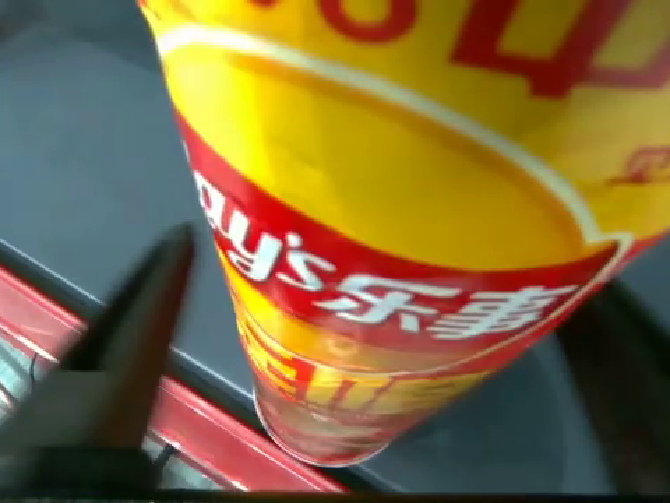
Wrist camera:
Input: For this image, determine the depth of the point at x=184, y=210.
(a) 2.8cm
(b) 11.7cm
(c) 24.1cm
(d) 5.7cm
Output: c
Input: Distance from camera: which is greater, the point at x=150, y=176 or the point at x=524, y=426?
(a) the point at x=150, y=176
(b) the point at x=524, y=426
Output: a
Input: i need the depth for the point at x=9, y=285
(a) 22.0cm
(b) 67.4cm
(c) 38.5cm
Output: a
